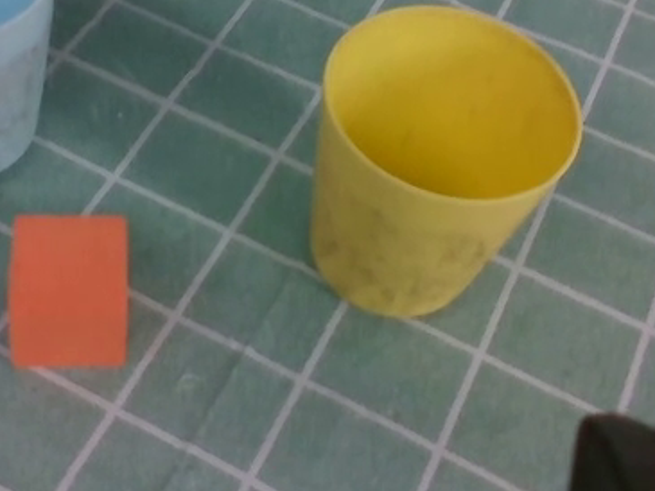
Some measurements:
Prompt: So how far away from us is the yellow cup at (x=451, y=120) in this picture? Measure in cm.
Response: Around 37.8 cm

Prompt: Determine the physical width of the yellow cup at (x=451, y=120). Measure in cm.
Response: Around 7.1 cm

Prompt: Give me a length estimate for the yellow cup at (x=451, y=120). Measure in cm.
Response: Around 10.1 cm

